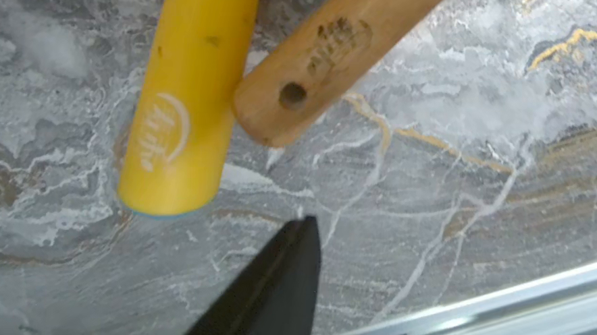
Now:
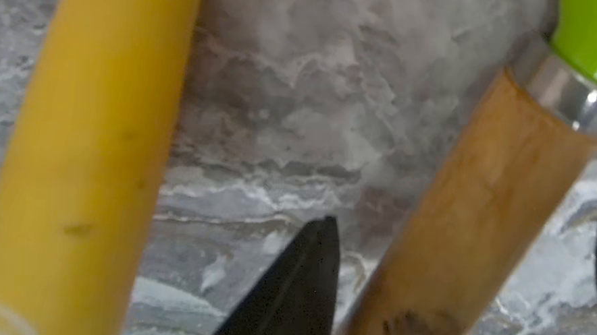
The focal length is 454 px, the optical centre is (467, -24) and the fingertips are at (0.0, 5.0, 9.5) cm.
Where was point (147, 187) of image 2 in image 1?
[248, 22]
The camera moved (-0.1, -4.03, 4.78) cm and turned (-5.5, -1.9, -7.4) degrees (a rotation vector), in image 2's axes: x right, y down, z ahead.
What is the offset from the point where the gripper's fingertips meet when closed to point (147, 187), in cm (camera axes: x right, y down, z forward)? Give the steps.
Same point in image 1: (248, 22)
Lens distortion: small
Without the rotation = (248, 22) rotated by (5.5, 1.9, 7.4) degrees = (265, -49)
Disparity in y = -49 - 187 = -236 px
Pixels from centre = -49 - (-24) = -25 px
Depth = (focal length * move down - pixels from centre * move ahead) / disparity = (454 * (-4.03) - (-25) * 4.78) / (-236) = (-1829.62 - (-119.5)) / (-236) = -1710.12 / (-236) = 7.2 cm
Right of the camera ≈ -5.1 cm
Down from the camera ≈ 3.1 cm
Offset = (right, down, depth) - fingertips = (-5.1, 3.1, 7.2) - (0.0, 5.0, 9.5) = (-5.1, -1.9, -2.3) cm
Is that point where the fingertips would close? no
